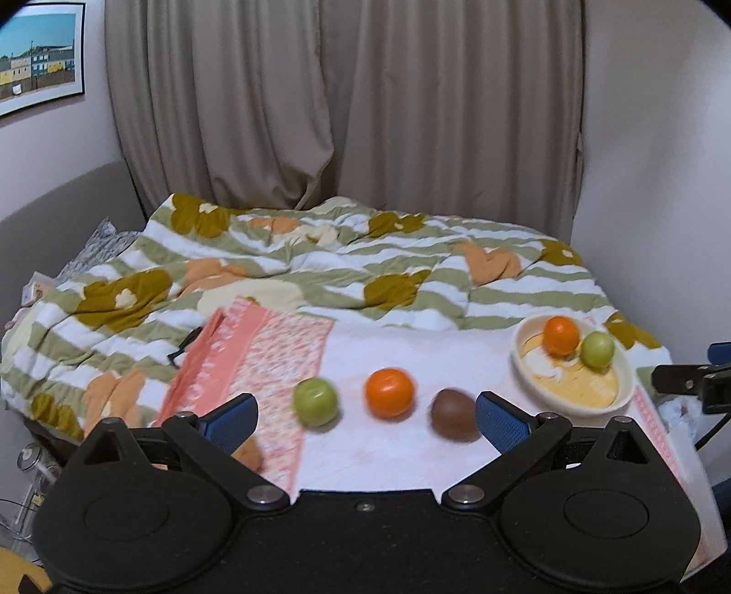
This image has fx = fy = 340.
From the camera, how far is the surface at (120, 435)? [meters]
Approximately 0.075 meters.
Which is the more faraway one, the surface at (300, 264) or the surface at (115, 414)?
It would be the surface at (300, 264).
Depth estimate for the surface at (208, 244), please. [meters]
1.022 meters.
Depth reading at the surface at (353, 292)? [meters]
Roughly 0.894 meters.
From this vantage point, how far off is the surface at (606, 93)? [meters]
0.838 meters or so.
